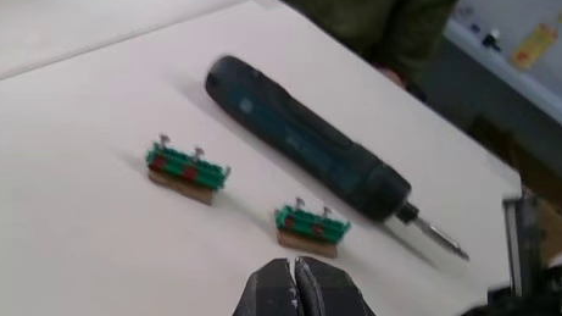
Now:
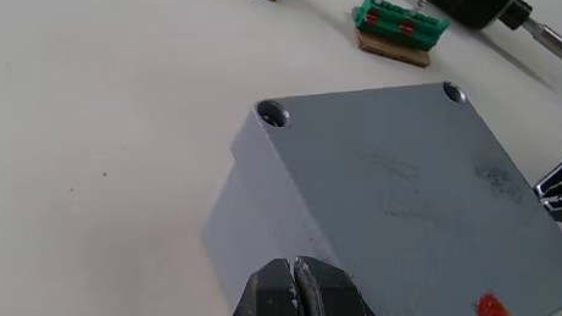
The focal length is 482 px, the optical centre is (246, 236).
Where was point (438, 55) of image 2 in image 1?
[345, 247]
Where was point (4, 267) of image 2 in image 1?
out of view
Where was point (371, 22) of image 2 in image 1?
[288, 225]
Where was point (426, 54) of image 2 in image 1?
[334, 248]
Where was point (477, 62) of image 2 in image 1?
[378, 251]
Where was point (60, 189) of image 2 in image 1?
out of view
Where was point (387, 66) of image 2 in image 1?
hidden
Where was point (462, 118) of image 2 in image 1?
out of view
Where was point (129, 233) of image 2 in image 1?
out of view
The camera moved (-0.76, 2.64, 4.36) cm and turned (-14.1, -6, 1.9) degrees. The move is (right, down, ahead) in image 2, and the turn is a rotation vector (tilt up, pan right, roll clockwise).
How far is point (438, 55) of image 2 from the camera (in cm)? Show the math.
Same point in image 1: (345, 247)
Lens distortion: small
With the camera's turn undone = (345, 247) rotated by (14.1, 6, -1.9) degrees = (401, 121)
Parallax in y = 121 - 55 = 66 px
Pixels from centre = 121 - 236 = -115 px
Depth = (focal length * move down - pixels from centre * move ahead) / parallax = (482 * 2.64 - (-115) * 4.36) / 66 = (1272.48 - (-501.4)) / 66 = 1773.88 / 66 = 26.9 cm
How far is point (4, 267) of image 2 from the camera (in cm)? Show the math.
Same point in image 1: out of view, so can't triangulate
Depth ≈ 12.9 cm
